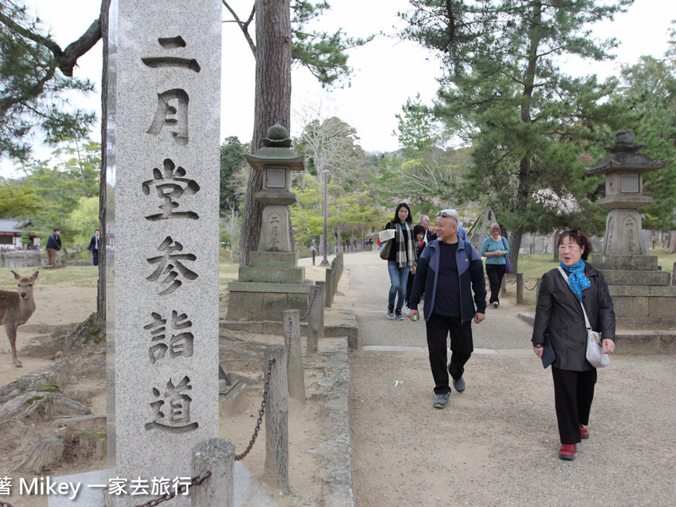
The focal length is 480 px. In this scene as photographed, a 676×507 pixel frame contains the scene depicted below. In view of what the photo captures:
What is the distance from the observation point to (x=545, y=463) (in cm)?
325

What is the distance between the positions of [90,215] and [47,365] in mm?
23964

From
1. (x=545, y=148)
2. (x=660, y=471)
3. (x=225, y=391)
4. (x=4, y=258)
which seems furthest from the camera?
(x=4, y=258)

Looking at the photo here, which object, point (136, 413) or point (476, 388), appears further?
point (476, 388)

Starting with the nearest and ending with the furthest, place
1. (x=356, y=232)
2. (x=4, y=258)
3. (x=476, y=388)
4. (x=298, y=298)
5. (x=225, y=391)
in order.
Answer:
(x=225, y=391)
(x=476, y=388)
(x=298, y=298)
(x=4, y=258)
(x=356, y=232)

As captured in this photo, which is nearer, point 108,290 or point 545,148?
point 108,290

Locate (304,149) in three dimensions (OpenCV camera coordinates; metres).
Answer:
(-2.38, -7.44, 34.16)

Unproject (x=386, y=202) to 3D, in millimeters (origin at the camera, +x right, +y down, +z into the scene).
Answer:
(3096, -3282, 30492)

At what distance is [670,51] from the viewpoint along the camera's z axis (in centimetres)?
2460

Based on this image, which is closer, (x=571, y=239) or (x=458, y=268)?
(x=571, y=239)

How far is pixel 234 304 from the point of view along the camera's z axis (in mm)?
6720

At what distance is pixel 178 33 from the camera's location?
235 cm

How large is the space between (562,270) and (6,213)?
25.9 meters

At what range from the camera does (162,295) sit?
2.31 meters

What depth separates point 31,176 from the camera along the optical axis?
2631 centimetres

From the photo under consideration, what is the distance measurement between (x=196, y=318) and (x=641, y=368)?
17.9 feet

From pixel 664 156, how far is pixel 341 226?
24.2 metres

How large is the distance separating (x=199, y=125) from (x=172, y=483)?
1767 millimetres

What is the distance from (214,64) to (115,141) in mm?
624

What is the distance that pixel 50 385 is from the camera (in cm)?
382

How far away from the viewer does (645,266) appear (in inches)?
280

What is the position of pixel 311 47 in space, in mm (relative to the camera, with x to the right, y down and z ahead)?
(-559, -4323, 10032)

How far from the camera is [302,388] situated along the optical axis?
3.99m
